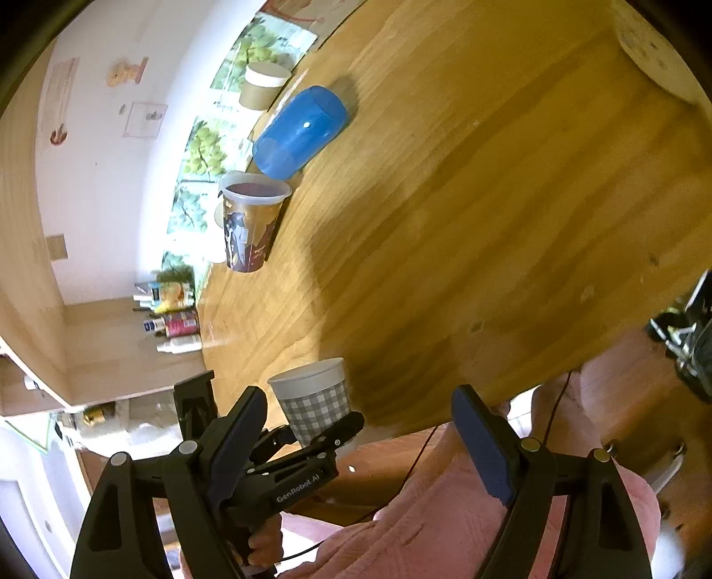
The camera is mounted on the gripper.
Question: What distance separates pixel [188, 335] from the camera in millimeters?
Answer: 659 millimetres.

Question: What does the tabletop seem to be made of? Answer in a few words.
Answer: Wood with visible grain

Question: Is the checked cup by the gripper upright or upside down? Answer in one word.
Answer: Upright

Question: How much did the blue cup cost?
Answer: The photo doesn't show what the blue cup cost, so I can't tell.

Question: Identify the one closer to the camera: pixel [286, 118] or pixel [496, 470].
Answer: Pixel [496, 470].

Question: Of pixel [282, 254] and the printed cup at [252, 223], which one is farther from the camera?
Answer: Pixel [282, 254].

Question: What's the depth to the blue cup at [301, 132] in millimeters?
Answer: 220 millimetres.

